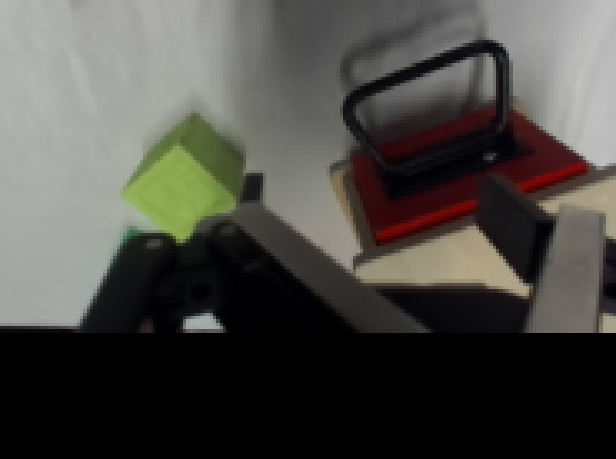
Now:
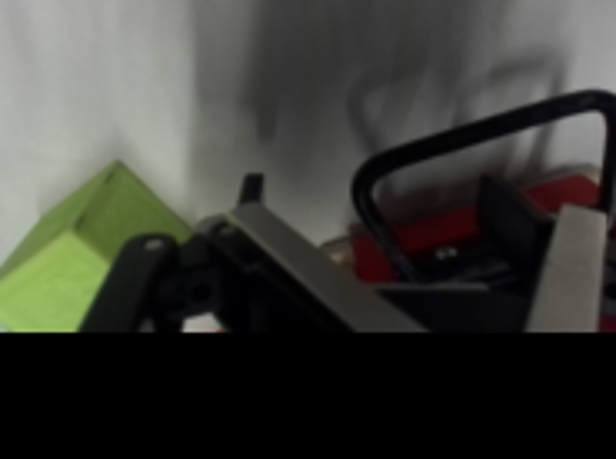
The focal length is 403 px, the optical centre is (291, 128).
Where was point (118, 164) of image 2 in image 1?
[194, 113]
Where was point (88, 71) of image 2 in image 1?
[174, 53]
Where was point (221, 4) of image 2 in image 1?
[254, 5]
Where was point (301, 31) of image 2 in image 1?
[304, 18]
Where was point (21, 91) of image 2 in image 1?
[135, 69]
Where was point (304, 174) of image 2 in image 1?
[314, 113]
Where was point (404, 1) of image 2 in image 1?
out of view
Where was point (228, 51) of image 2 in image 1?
[260, 34]
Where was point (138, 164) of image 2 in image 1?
[206, 113]
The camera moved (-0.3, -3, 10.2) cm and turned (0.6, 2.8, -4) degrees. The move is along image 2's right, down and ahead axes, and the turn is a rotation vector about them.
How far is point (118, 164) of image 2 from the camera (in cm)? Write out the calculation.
Same point in image 1: (194, 113)
Lens distortion: small
Corrected for the turn = (194, 113) rotated by (-0.6, -2.8, 4) degrees = (174, 110)
Parallax in x = 174 - 118 = 56 px
Pixels from centre = 174 - 291 = -117 px
Depth = (focal length · move right - pixels from centre · move ahead) / parallax = (403 · (-0.3) - (-117) · 10.2) / 56 = (-120.9 - (-1193.4)) / 56 = 1072.5 / 56 = 19.2 cm
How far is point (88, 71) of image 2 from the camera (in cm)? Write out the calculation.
Same point in image 1: (174, 53)
Lens distortion: small
Corrected for the turn = (174, 53) rotated by (-0.6, -2.8, 4) degrees = (158, 47)
Parallax in x = 158 - 88 = 70 px
Pixels from centre = 158 - 291 = -133 px
Depth = (focal length · move right - pixels from centre · move ahead) / parallax = (403 · (-0.3) - (-133) · 10.2) / 70 = (-120.9 - (-1356.6)) / 70 = 1235.7 / 70 = 17.7 cm
